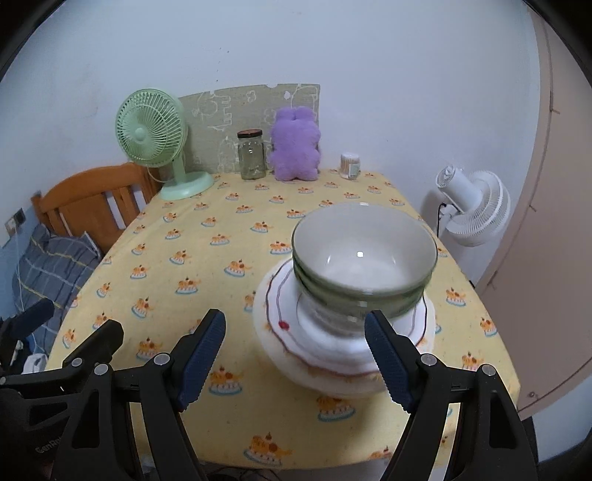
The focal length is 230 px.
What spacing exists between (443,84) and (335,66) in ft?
1.26

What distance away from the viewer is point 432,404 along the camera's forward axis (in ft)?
0.16

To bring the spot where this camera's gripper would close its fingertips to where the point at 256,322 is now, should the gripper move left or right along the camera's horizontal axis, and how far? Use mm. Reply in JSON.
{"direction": "left", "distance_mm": 39}

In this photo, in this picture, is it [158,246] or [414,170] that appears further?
[414,170]

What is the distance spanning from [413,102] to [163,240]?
2.651 ft

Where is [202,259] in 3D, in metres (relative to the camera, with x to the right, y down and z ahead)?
(-0.155, 0.010, 0.362)

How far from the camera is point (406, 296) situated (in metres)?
0.14

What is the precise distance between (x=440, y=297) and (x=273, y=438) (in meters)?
0.29

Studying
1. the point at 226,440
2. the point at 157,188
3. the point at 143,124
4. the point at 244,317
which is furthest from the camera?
the point at 157,188

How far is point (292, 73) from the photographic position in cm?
50.7

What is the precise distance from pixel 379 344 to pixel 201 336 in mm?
77

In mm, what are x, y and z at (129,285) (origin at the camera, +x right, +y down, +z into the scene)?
(-280, 54, 310)

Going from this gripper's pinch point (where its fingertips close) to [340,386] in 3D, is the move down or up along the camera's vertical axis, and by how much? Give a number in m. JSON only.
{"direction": "down", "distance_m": 0.076}

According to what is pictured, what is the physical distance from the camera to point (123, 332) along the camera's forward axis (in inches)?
4.37

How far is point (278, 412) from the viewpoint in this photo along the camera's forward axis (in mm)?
184

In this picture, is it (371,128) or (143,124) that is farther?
(371,128)

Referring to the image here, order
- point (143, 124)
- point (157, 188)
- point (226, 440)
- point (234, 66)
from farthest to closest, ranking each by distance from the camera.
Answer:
point (157, 188) → point (234, 66) → point (143, 124) → point (226, 440)

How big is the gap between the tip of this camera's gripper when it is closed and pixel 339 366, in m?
0.09

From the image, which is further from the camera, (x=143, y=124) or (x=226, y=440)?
(x=143, y=124)

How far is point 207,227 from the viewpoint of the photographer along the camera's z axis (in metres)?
0.44

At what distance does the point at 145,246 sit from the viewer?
1.288 ft

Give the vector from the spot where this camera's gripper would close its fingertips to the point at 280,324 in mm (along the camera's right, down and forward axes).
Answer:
(-15, 32, 84)

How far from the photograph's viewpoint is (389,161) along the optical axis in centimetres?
68.2

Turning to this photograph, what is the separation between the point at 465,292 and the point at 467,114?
72.0cm

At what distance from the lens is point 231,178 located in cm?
64.0

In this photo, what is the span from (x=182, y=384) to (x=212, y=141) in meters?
0.73

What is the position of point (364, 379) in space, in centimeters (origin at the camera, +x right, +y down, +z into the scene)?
(5.9, 10.7, 16.7)
